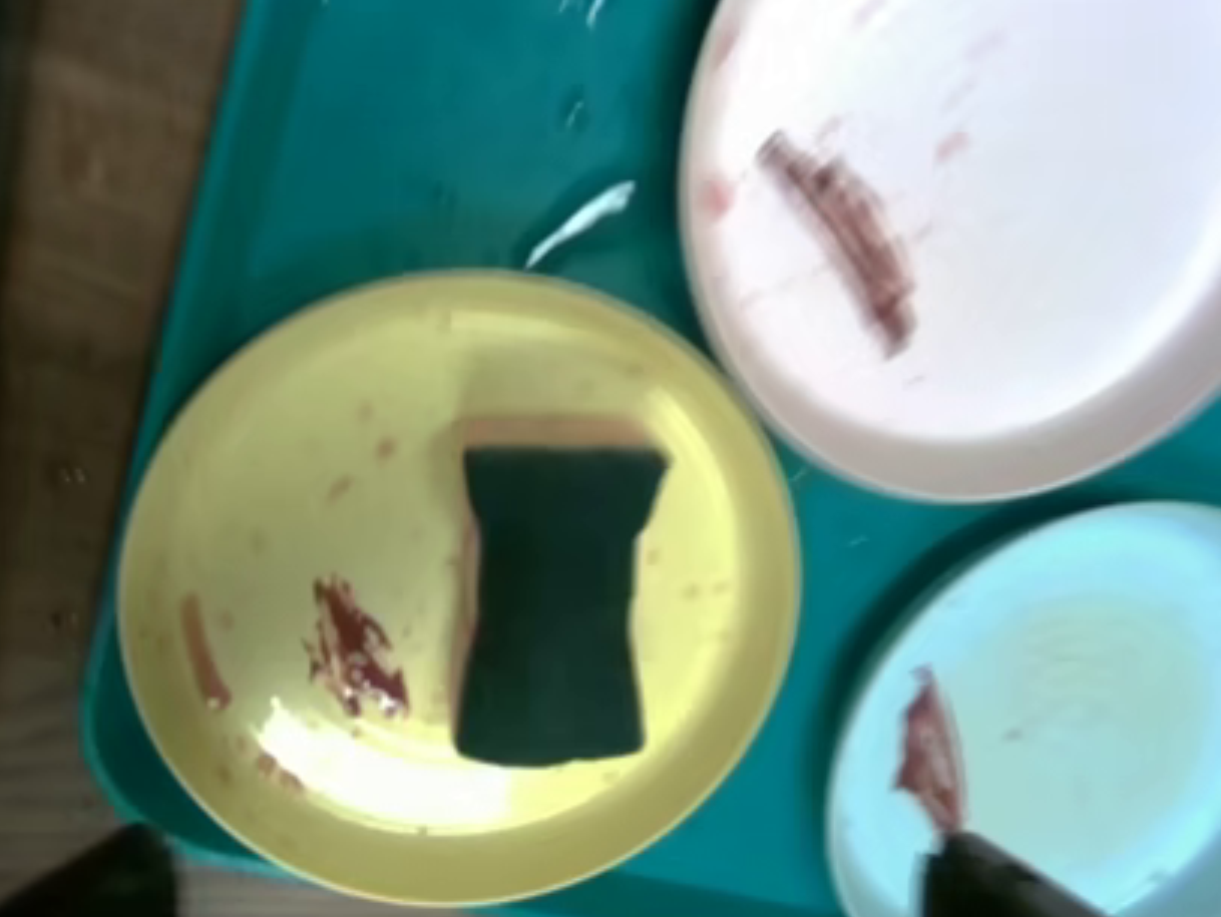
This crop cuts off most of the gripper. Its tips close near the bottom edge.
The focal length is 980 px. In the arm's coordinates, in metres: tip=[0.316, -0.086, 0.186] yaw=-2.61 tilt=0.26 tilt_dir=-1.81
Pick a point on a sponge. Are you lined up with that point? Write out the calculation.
Sponge: pixel (563, 470)
Going straight down, the gripper lands at: (427, 471)
Gap right in the picture ≈ 0.033 m
Gap up in the picture ≈ 0.005 m
Picture right, in the arm's axes = (cos(yaw), sin(yaw)) = (cos(-2.61), sin(-2.61)) = (-0.862, -0.507)
Picture up, in the arm's axes = (-sin(yaw), cos(yaw)) = (0.507, -0.862)
Move = gap right · picture right + gap up · picture up = 0.033 · (-0.862, -0.507) + 0.005 · (0.507, -0.862) = (-0.026, -0.021) m
Goal = tip + move = (0.316, -0.086) + (-0.026, -0.021) = (0.290, -0.107) m
Distance to move = √((-0.026)² + (-0.021)²) = 0.033 m
Lined up (within 0.02 m)? 0.033 ≥ 0.02, so no
